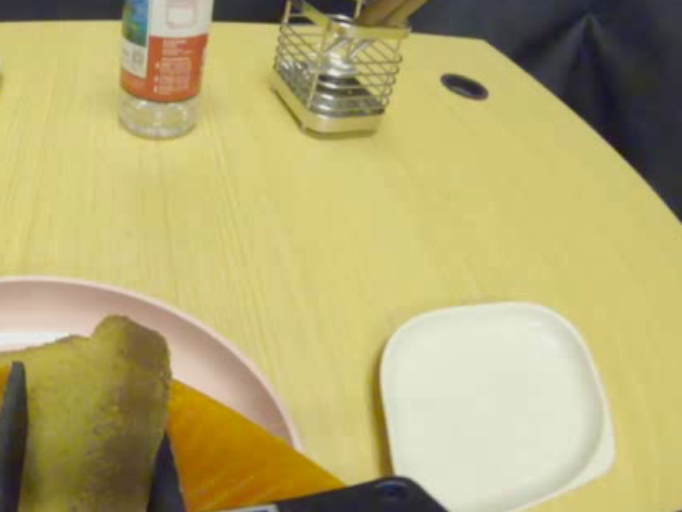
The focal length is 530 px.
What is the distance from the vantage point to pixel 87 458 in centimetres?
9.8

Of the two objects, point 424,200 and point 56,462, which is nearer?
point 56,462

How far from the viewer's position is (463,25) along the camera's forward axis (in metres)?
0.85

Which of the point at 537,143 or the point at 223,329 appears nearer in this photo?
the point at 223,329

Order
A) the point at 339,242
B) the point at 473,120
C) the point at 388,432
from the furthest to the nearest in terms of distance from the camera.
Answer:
1. the point at 473,120
2. the point at 339,242
3. the point at 388,432

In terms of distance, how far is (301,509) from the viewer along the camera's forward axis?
0.08 metres

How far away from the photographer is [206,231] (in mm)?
311

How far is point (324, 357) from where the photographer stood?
27.1 cm

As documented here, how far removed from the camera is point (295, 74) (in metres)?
0.41

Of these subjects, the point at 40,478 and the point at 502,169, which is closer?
the point at 40,478

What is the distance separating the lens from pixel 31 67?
1.268ft

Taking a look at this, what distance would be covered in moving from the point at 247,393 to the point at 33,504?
0.13m

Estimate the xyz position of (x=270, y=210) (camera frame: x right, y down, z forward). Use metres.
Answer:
(-0.046, -0.034, 0.341)

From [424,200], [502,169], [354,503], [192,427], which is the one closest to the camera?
[354,503]

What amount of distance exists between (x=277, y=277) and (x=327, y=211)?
0.252ft

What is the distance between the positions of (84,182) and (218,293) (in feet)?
0.42

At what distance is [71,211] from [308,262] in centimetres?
14.9

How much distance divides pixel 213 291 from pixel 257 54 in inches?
13.94

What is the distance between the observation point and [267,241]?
12.58 inches

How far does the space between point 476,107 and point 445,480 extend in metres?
0.45

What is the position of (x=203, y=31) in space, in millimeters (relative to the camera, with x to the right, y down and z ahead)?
(-84, -171, 315)

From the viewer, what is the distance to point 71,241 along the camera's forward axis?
27.0 cm

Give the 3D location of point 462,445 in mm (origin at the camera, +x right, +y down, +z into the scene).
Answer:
(73, 110, 247)
